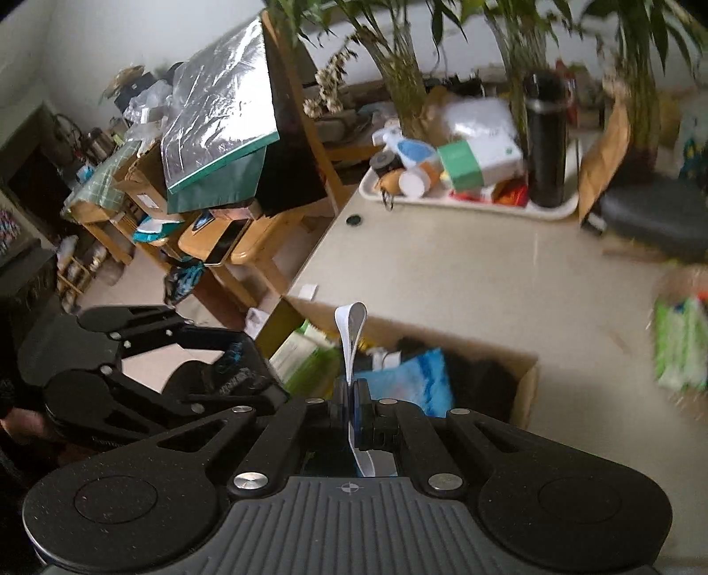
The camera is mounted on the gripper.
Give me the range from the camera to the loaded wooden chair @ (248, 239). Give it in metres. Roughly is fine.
0.78 metres
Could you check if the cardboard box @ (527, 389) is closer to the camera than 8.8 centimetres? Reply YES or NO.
NO
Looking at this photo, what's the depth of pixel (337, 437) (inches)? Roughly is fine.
4 inches
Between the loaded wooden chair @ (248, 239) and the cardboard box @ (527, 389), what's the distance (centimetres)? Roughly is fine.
72 centimetres
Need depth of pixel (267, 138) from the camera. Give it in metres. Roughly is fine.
0.67 metres
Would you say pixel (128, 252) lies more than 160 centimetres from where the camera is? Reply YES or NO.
YES
